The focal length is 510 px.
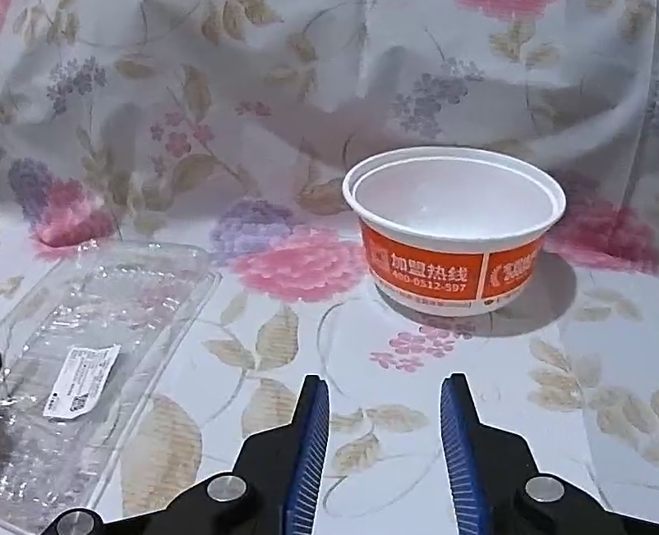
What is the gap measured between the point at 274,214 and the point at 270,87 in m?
0.11

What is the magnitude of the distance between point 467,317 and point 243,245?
0.637ft

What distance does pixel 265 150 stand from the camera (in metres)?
0.41

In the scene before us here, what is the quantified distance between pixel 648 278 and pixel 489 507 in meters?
0.34

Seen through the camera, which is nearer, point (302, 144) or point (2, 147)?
point (302, 144)

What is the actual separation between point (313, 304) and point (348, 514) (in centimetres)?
16.0

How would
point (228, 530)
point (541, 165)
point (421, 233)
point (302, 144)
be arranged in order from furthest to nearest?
point (302, 144) → point (541, 165) → point (421, 233) → point (228, 530)

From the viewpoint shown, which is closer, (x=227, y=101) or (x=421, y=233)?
(x=421, y=233)

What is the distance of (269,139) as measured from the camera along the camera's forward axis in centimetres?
40.3

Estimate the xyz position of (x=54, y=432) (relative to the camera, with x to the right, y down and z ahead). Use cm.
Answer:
(-16.2, 9.5, 25.3)

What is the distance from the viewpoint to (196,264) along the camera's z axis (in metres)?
0.40

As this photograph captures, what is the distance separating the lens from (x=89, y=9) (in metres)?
0.36

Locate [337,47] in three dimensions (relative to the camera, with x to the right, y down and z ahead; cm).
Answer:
(0.3, -16.2, 34.9)

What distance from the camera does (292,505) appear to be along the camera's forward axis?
74mm

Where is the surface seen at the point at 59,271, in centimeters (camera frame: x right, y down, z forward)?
(-24.9, 0.3, 42.0)

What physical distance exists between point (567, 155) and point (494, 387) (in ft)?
0.64

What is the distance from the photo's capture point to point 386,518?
0.21 m

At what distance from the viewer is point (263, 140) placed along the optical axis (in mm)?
404

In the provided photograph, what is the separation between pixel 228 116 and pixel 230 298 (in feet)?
0.49

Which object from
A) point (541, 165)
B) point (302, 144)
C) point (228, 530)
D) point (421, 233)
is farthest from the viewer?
point (302, 144)

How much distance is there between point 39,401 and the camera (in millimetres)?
274

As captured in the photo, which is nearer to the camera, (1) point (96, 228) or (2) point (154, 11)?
(2) point (154, 11)

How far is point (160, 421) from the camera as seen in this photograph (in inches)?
10.29
